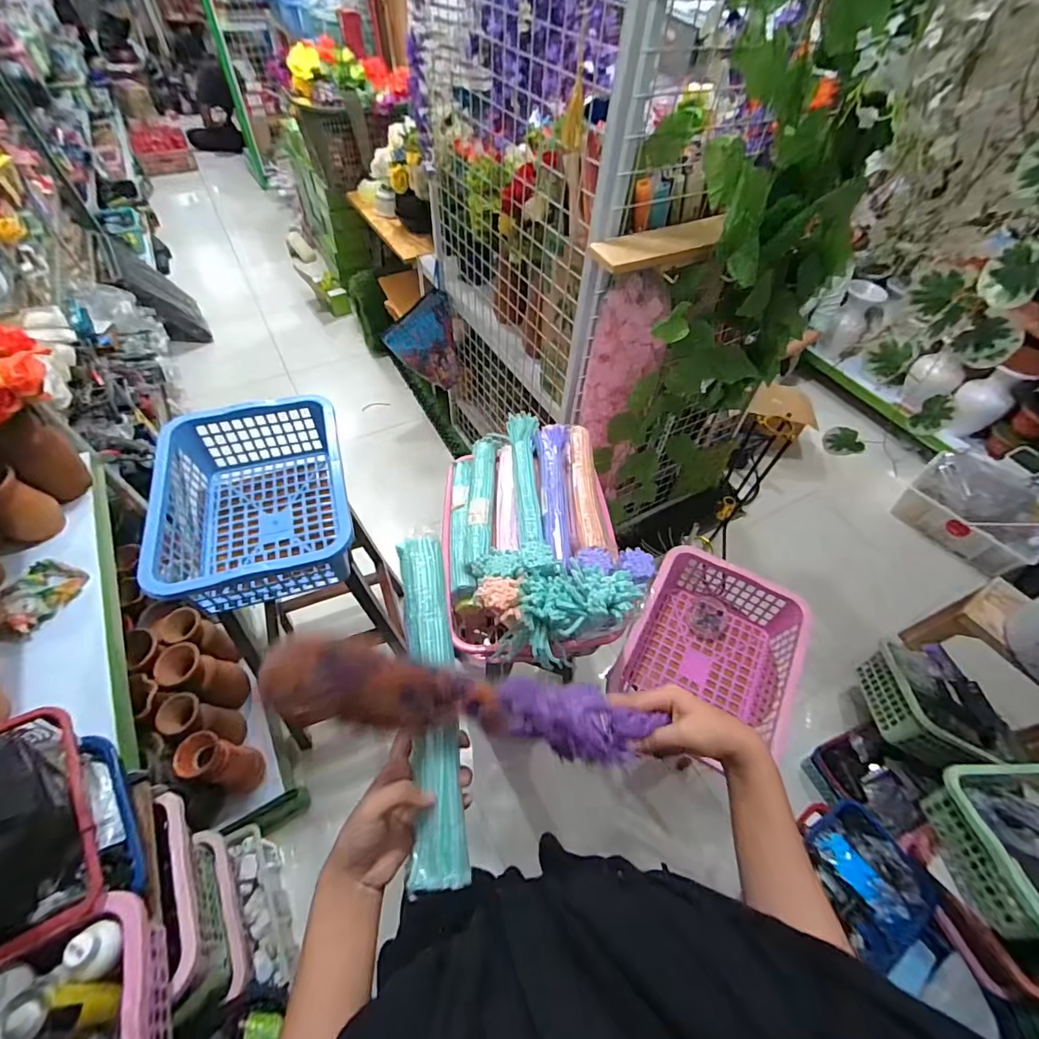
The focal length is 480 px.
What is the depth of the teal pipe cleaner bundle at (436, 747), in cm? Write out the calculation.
Endpoints: (429, 534), (438, 891)
True span ≈ 32.8 cm
Span in pixels = √((438 - 429)² + (891 - 534)²) = 357 px
Depth = focal length × true span / span in pixels = 480 × 32.8 / 357 = 44.1 cm
